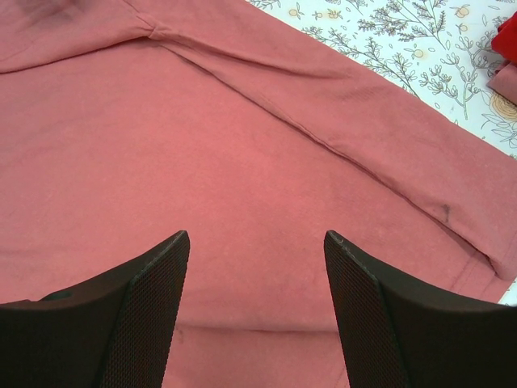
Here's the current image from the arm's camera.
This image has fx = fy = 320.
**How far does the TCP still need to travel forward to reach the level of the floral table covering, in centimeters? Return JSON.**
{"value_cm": 23.6}

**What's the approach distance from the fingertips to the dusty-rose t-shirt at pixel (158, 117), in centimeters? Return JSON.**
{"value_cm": 17.8}

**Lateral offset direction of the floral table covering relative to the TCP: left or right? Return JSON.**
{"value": "right"}

